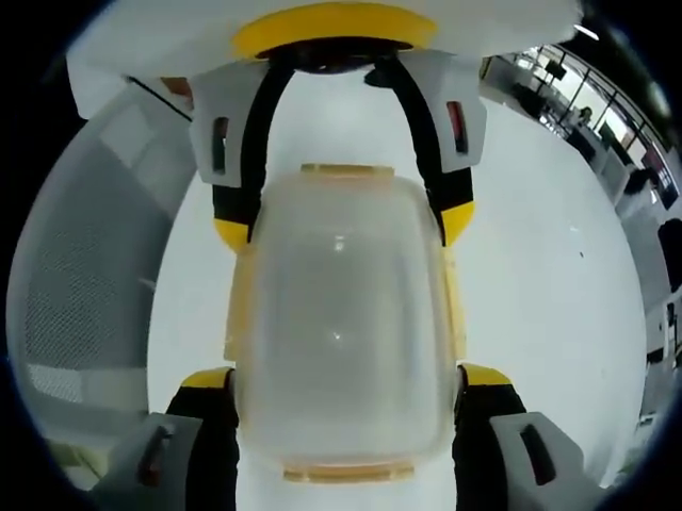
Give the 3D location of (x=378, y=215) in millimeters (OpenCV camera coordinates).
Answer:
(27, -36, 172)

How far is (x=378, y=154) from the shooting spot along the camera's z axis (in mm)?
252

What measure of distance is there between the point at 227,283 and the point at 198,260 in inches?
1.75

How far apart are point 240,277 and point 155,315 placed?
13.0 centimetres

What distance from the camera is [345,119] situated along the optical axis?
285 millimetres

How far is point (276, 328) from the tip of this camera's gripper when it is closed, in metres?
0.058

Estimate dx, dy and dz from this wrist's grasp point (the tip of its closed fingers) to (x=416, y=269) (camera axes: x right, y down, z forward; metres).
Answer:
(0.040, -0.050, 0.028)

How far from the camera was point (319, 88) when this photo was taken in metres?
0.337

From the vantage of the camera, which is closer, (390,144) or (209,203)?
(209,203)

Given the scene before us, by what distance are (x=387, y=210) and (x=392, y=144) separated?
149 millimetres

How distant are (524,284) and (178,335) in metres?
0.354

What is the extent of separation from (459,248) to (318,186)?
5.78 inches

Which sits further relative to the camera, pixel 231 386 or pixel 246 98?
pixel 231 386

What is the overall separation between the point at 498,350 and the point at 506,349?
0.012 metres

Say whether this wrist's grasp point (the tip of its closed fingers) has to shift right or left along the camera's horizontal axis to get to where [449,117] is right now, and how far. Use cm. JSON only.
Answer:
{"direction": "right", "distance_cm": 2.9}

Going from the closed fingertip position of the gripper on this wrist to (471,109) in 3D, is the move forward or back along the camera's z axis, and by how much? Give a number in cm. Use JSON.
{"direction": "back", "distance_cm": 6.5}

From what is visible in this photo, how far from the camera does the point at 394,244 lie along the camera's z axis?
164mm

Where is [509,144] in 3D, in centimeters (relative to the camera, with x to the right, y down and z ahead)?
(33.2, -23.7, 31.6)

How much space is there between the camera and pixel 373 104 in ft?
1.028

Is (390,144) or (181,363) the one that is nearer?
(181,363)

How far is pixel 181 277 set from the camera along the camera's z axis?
0.582ft

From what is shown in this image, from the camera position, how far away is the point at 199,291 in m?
0.174

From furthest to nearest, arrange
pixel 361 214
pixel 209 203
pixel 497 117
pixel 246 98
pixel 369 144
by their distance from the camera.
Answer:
pixel 497 117, pixel 369 144, pixel 209 203, pixel 361 214, pixel 246 98

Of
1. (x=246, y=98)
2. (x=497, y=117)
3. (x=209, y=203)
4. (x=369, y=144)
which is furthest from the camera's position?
(x=497, y=117)

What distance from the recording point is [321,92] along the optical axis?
330 millimetres

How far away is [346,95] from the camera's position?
326 mm

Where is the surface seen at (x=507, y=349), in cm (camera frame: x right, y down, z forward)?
(15.6, 8.4, 16.2)
